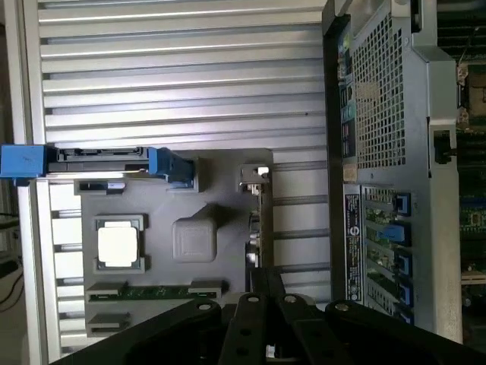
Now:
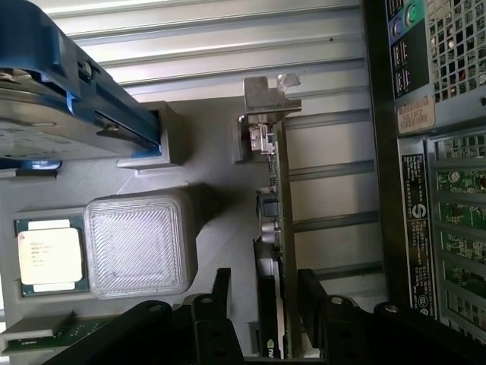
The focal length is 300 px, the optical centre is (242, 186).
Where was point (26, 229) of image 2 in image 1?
[103, 226]
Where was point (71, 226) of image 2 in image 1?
[131, 226]
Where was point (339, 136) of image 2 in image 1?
[308, 177]
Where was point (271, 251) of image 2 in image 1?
[254, 249]
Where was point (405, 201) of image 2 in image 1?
[345, 224]
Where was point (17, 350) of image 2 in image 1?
[95, 300]
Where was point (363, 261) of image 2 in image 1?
[318, 261]
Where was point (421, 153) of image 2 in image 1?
[358, 193]
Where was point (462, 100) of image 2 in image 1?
[365, 172]
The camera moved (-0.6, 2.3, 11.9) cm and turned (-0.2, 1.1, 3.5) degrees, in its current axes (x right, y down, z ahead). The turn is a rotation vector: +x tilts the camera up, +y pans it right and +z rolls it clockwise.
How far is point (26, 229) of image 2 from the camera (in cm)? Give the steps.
Match in image 1: (103, 226)
Lens distortion: small
With the camera's turn undone = (103, 226) rotated by (0.2, -1.1, -3.5) degrees = (99, 234)
Disparity in x = 99 - 26 = 73 px
Pixels from centre = 99 - 242 = -143 px
Depth = (focal length × move right - pixels from centre × move ahead) / disparity = (300 × (-0.6) - (-143) × 11.9) / 73 = (-180 - (-1701.7)) / 73 = 1521.7 / 73 = 20.8 cm
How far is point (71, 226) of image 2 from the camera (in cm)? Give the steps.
Match in image 1: (131, 226)
Lens distortion: small
With the camera's turn undone = (131, 226) rotated by (0.2, -1.1, -3.5) degrees = (127, 232)
Disparity in x = 127 - 71 = 56 px
Pixels from centre = 127 - 242 = -115 px
Depth = (focal length × move right - pixels from centre × move ahead) / disparity = (300 × (-0.6) - (-115) × 11.9) / 56 = (-180 - (-1368.5)) / 56 = 1188.5 / 56 = 21.2 cm
